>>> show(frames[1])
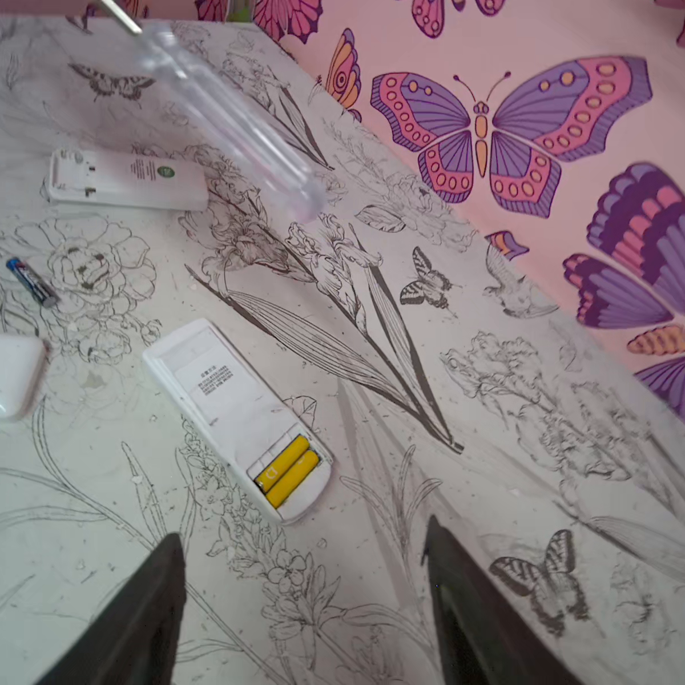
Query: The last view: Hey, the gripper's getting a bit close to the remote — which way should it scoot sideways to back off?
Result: right
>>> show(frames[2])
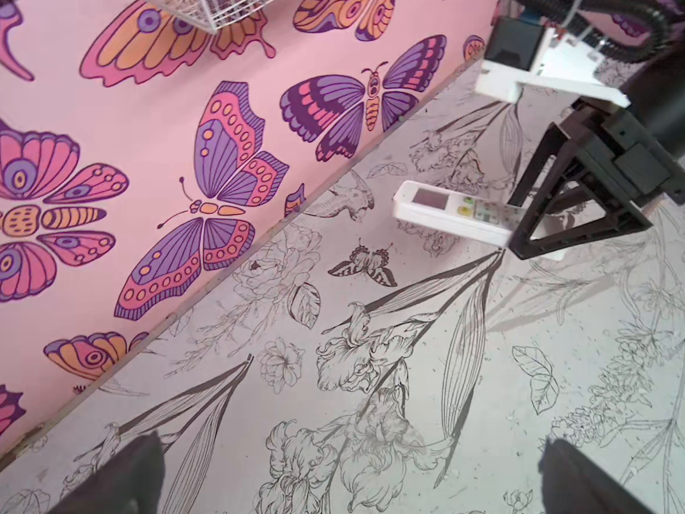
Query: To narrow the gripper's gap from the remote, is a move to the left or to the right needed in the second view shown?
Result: right
